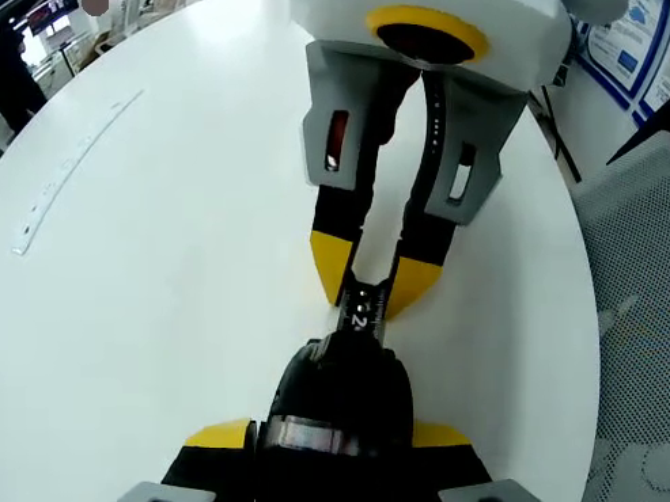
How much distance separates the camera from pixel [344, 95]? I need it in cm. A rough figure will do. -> About 11 cm from the camera.
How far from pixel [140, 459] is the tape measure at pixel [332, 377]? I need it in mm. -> Just about 157 mm.
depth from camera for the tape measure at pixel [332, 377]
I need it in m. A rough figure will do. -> 0.08 m or so.
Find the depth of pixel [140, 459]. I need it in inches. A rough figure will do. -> Approximately 4 in.
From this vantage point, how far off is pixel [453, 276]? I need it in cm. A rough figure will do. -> Its depth is about 18 cm.
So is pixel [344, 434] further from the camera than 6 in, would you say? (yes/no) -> No
